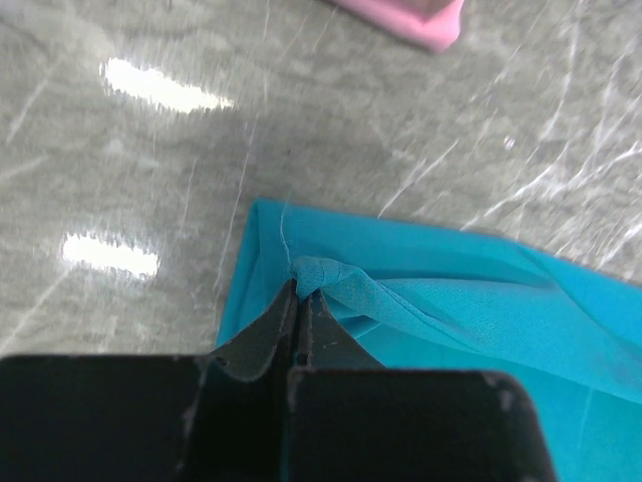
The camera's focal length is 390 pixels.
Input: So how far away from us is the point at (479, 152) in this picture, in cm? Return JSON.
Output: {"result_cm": 22.0}
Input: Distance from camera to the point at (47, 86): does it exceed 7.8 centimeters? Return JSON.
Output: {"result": true}
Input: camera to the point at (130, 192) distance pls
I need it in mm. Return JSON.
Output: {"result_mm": 177}
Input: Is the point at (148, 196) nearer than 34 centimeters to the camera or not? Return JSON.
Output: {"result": true}
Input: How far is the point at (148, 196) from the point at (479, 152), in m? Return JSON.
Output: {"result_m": 0.176}
